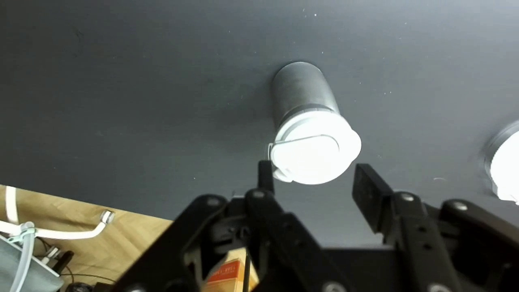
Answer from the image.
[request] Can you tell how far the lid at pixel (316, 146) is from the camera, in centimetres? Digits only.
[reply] 31.0
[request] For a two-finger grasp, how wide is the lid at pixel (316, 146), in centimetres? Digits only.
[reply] 9.1
